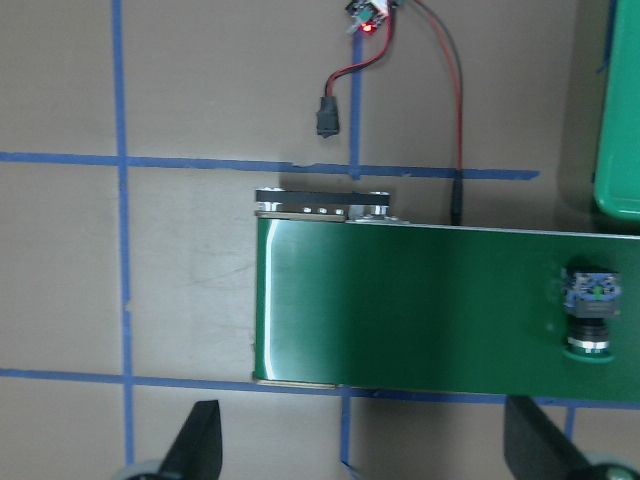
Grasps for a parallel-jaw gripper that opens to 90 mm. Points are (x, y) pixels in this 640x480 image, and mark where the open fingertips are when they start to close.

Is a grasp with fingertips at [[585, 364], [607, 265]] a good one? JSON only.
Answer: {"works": true}

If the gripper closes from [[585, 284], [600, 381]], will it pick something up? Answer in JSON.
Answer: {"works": false, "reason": "finger_hits_object"}

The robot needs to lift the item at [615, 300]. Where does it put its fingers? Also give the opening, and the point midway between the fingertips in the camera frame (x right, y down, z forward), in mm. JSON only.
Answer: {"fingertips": [[557, 312], [628, 311]], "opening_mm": 61, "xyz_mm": [236, 61, 405]}

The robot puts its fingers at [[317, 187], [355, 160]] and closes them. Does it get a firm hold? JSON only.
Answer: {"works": false, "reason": "misses"}

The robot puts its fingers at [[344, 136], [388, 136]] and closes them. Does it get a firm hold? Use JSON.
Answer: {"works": false, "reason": "misses"}

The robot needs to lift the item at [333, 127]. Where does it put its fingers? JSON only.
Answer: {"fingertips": [[307, 117], [350, 117]]}

